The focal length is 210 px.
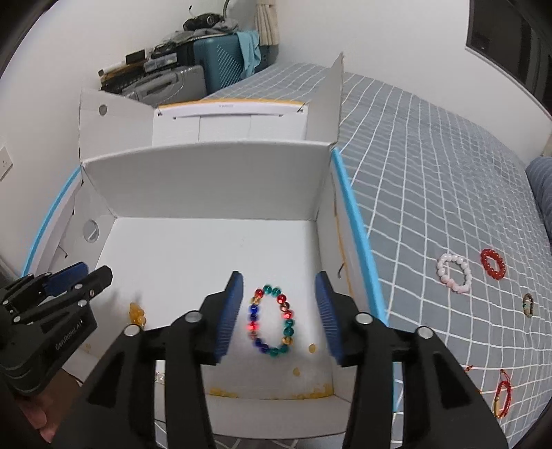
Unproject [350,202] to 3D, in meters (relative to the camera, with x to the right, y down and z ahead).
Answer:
(0.052, -0.017, 0.154)

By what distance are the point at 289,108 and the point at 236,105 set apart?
0.11 m

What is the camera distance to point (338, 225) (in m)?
0.18

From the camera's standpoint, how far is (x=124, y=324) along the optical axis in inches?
7.04

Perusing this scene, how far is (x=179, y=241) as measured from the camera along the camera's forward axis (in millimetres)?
259

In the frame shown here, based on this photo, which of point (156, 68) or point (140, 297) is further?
point (156, 68)

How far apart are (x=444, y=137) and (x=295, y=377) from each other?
0.86 meters

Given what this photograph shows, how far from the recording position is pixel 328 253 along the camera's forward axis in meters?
0.21

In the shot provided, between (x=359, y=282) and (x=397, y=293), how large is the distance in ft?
0.46

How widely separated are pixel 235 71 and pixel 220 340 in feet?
3.37

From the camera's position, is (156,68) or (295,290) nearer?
(295,290)

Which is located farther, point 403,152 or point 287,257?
point 403,152

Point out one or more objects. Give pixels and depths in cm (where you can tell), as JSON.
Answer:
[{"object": "small dark bracelet", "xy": [528, 305]}, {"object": "open white cardboard box", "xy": [214, 249], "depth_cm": 25.5}, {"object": "yellow bead bracelet", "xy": [136, 313]}, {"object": "red cord bracelet", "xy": [503, 397]}, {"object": "bedspread", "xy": [431, 180], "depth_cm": 39.5}, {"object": "red bead bracelet", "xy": [493, 263]}]

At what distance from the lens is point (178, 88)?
59.0 cm

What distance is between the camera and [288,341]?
0.614 ft

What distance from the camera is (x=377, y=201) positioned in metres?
0.33

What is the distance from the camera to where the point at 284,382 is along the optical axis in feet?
0.54

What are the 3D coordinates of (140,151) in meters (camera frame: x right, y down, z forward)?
(-0.159, -0.083, 0.190)
